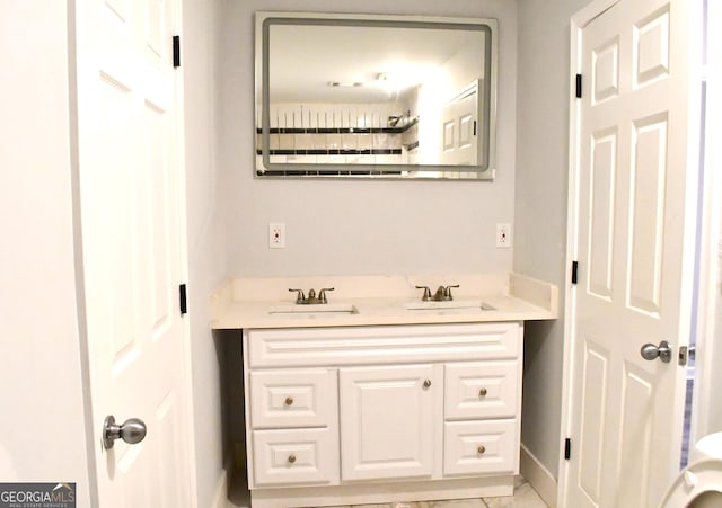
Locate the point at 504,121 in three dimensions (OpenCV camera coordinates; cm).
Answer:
(75, -70, 253)

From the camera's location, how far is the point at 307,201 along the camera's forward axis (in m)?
2.46

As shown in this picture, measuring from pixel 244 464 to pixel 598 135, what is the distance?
7.33ft

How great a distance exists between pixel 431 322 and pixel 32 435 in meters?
1.55

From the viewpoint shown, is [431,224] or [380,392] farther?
[431,224]

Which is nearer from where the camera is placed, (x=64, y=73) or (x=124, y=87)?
(x=64, y=73)

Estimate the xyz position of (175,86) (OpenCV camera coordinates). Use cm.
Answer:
(-57, -52, 149)

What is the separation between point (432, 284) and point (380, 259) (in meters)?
0.30

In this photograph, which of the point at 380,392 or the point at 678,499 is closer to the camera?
the point at 678,499

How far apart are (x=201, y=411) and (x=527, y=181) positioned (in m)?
1.80

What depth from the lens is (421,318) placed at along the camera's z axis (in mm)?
2070

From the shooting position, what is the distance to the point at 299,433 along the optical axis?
6.79 ft

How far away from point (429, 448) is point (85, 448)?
1.59 metres

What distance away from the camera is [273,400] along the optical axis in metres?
2.05

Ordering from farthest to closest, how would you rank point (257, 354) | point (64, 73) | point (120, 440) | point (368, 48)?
point (368, 48) > point (257, 354) > point (120, 440) > point (64, 73)

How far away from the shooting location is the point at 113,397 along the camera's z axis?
38.0 inches

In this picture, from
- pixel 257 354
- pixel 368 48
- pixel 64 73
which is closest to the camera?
pixel 64 73

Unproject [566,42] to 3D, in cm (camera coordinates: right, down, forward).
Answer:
(84, -87, 198)

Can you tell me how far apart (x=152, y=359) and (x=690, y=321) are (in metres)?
1.49

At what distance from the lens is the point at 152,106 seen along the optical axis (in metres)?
1.29

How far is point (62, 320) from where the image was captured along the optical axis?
81 cm

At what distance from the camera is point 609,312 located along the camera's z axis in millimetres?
1735

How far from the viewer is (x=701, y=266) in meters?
1.30
